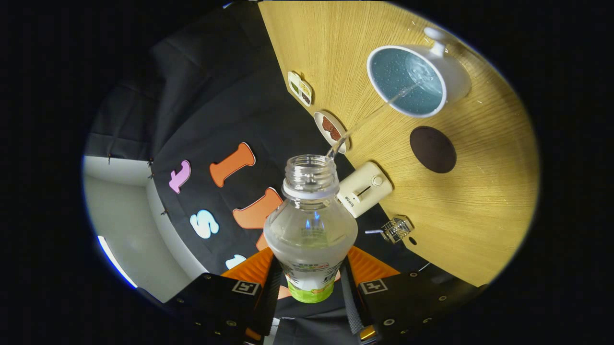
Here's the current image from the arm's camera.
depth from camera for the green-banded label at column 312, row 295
12.1 centimeters
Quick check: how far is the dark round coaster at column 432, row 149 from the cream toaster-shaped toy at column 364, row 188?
22.3 centimeters
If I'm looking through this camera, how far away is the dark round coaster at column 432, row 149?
21.1 centimeters
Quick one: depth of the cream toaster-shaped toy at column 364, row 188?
40.4 centimeters
